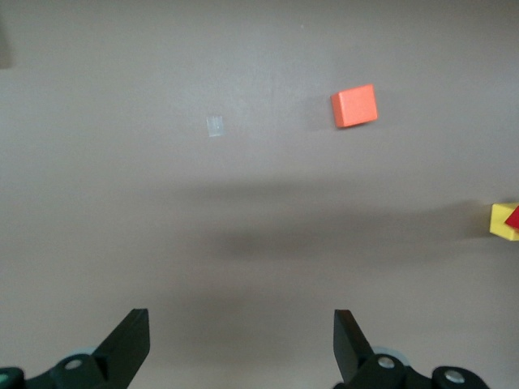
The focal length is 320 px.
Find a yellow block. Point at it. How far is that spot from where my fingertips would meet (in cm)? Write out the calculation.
Where the fingertips would meet: at (242, 316), depth ~ 16.4 cm
Yellow block: at (501, 211), depth ~ 50.6 cm
Ahead = object depth - fingertip depth = 50.6 - 16.4 = 34.2 cm
Right of the fingertips ~ 40.0 cm
Down from the fingertips ~ -4.1 cm
Distance = sqrt(ahead**2 + right**2 + down**2) = sqrt(34.2**2 + 40.0**2 + (-4.1)**2) = 52.8 cm
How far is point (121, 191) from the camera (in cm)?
51.1
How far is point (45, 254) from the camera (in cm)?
53.2
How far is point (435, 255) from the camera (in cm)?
53.8
